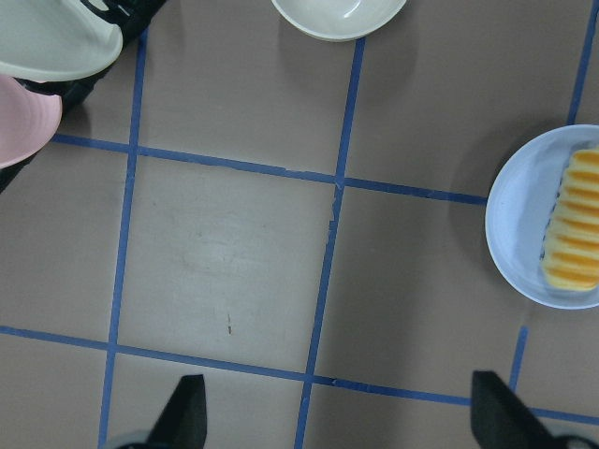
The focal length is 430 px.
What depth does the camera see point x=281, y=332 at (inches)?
20.4 inches
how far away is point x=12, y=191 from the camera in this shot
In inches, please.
19.9 inches
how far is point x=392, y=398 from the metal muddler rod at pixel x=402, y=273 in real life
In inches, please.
I can't answer that: there isn't a metal muddler rod in the photo.
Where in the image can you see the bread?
x=576, y=220
